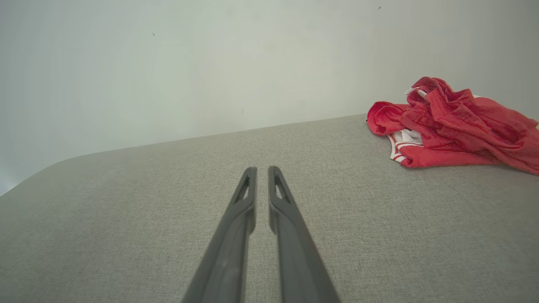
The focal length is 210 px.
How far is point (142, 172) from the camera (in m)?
0.372
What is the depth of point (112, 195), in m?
0.325
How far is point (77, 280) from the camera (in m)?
0.216
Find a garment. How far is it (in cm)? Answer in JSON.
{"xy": [450, 126], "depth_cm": 24.9}
